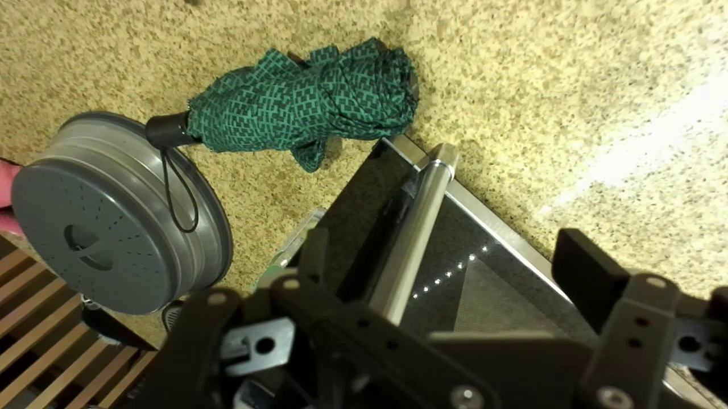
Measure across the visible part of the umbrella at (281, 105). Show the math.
Physical size ~ 8.1 cm
Endpoints: (275, 49), (286, 150)
Size in pixels = sqrt((286 - 275)**2 + (150 - 49)**2) = 102 px
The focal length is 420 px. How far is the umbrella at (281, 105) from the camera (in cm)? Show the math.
Depth = focal length * physical size / size in pixels = 420 * 8.1 / 102 = 33.4 cm
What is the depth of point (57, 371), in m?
1.03
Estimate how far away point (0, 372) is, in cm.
95.9
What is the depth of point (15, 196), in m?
0.47
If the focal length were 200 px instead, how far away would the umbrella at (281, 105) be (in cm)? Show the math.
Depth = focal length * physical size / size in pixels = 200 * 8.1 / 102 = 15.9 cm
